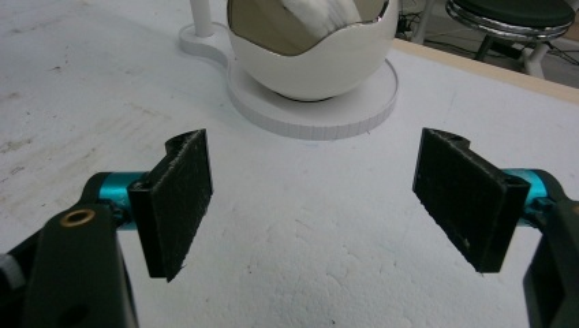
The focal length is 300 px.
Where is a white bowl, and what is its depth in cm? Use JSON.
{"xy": [312, 71], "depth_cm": 20.7}
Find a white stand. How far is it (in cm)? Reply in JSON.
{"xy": [339, 118], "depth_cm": 24.7}
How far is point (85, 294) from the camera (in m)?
0.048
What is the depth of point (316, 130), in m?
0.242
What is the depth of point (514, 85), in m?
0.312
